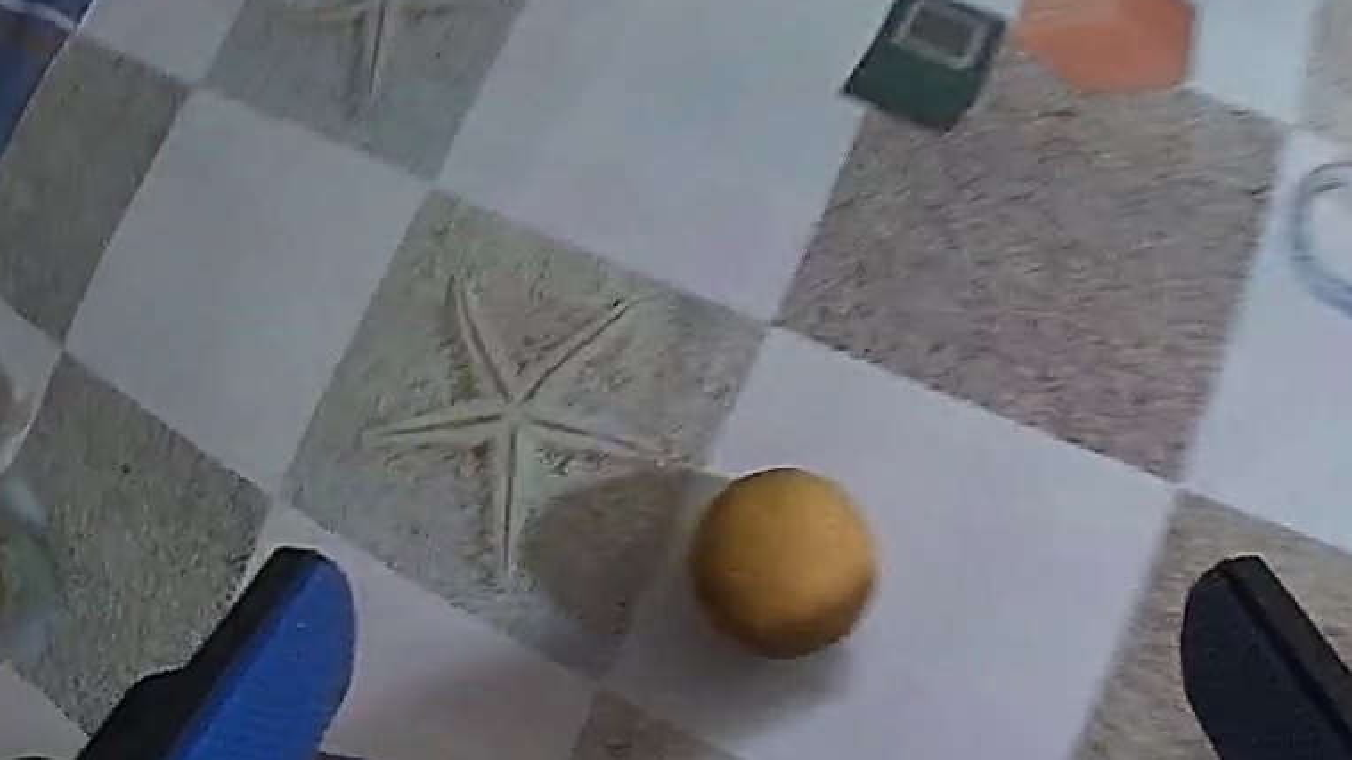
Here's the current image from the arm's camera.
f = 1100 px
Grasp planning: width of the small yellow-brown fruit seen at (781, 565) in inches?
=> 1.0 in.
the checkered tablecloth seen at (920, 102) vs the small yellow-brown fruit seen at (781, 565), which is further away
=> The checkered tablecloth.
